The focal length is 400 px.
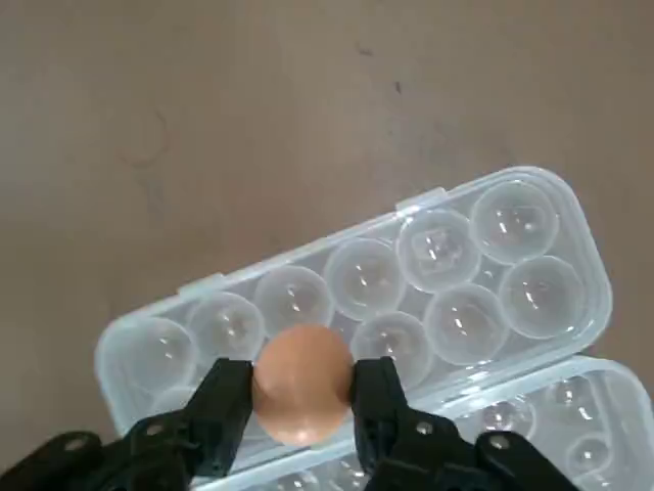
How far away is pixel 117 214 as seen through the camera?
11.29 inches

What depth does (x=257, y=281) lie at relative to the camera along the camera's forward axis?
0.249 metres

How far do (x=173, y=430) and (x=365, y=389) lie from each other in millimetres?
54

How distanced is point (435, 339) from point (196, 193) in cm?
19.1

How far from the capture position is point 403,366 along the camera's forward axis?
250mm

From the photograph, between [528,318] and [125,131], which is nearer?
[528,318]

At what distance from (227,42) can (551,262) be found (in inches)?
10.34

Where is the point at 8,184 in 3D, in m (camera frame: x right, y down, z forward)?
(-0.241, -0.049, 0.294)

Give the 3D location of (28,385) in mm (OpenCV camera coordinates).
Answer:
(-225, 101, 292)

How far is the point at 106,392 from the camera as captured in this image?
0.798ft

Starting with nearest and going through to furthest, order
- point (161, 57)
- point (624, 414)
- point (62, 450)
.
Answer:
point (62, 450), point (624, 414), point (161, 57)

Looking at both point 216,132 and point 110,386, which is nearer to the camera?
point 110,386

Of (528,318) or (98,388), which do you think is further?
(98,388)

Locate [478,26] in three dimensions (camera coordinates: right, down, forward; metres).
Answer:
(0.101, -0.151, 0.265)

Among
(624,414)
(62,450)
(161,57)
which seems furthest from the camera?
(161,57)

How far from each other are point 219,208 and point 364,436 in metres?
0.210

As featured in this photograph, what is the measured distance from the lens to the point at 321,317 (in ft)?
0.827

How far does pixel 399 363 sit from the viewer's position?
0.251 meters

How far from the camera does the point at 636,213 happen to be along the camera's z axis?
0.256 m

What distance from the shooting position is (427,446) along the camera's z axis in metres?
0.092

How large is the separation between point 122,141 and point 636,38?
14.08 inches

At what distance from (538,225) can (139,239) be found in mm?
269

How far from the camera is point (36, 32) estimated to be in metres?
0.293
